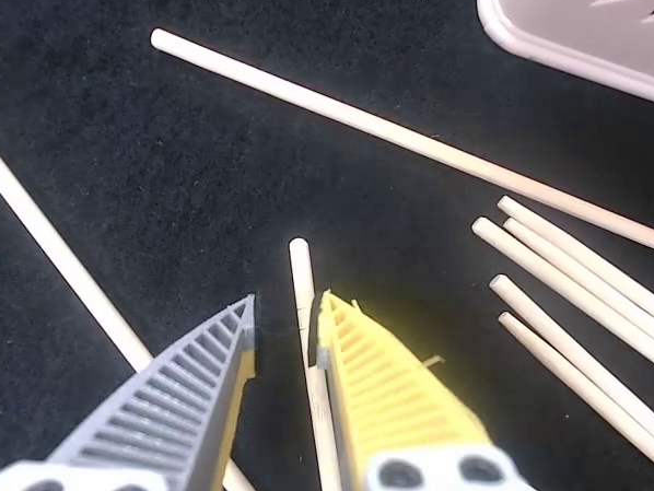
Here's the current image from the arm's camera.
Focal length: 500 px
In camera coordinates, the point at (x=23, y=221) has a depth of 0.14 m.
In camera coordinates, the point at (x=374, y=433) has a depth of 0.09 m.
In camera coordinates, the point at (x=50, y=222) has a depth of 0.14 m.
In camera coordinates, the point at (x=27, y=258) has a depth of 0.14 m.
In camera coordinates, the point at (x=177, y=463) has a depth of 0.08 m.
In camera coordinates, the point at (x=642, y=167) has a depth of 0.17 m.
